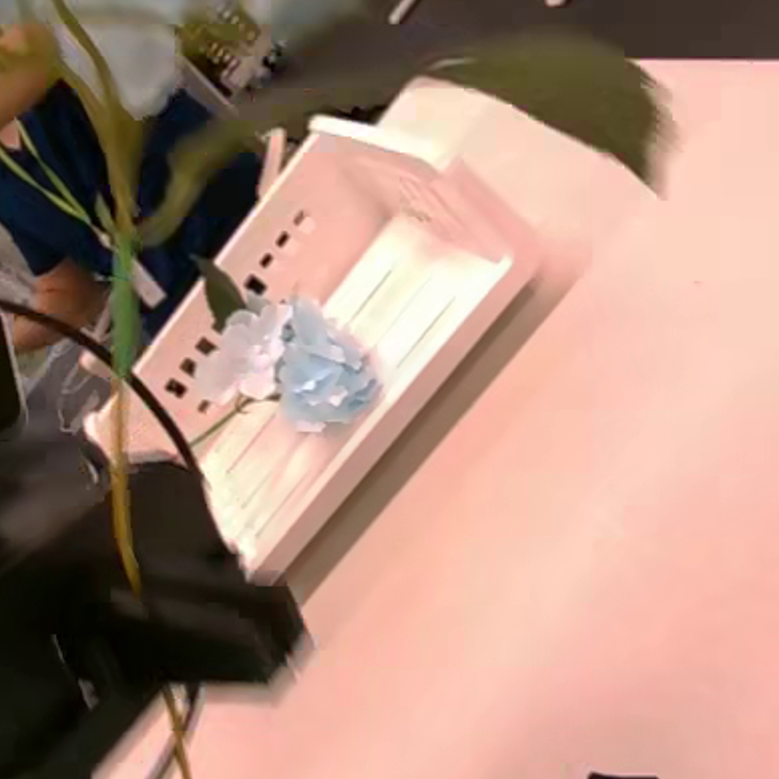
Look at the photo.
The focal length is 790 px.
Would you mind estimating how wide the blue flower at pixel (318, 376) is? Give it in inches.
Maybe 3.0 inches.
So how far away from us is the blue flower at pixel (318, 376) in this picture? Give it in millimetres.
Looks like 585 millimetres.
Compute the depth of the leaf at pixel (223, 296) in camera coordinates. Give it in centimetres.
Its depth is about 65.0 centimetres.
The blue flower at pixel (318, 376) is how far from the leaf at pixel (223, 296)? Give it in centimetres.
About 12.1 centimetres.
